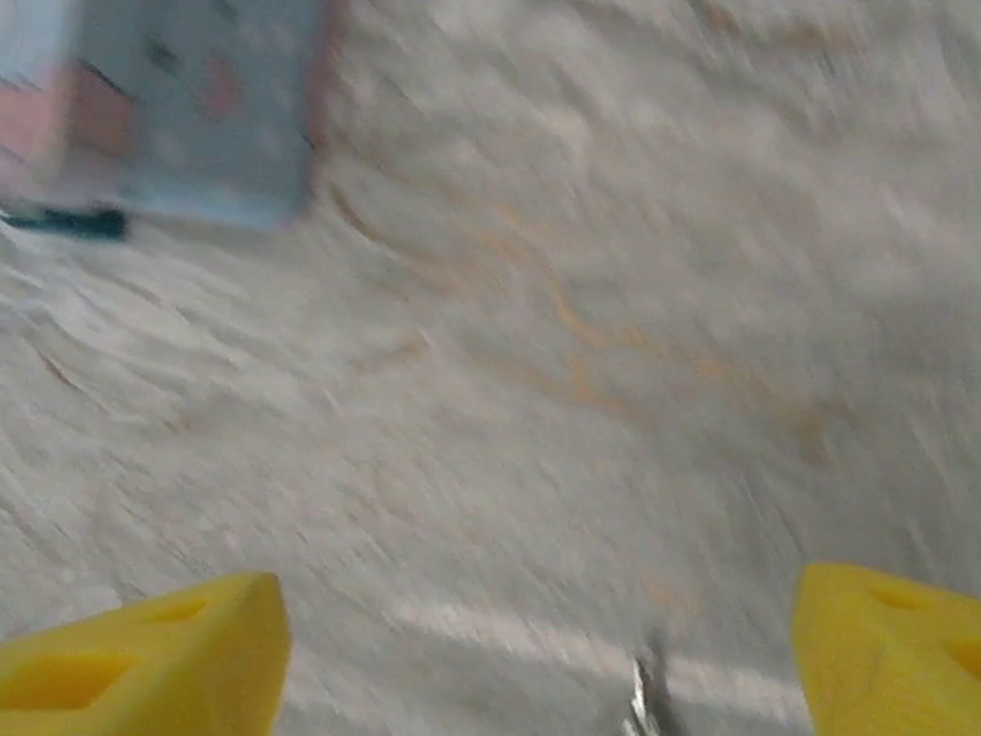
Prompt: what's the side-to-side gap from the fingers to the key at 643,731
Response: 0.9 in to the right.

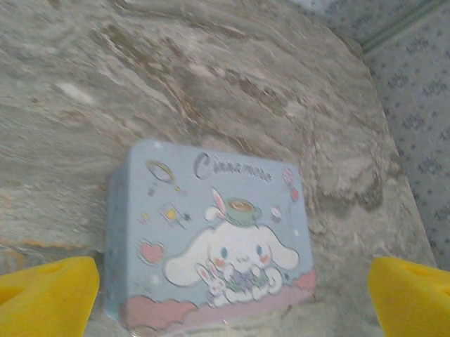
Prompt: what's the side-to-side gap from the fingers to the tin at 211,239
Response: 0.5 in to the left.

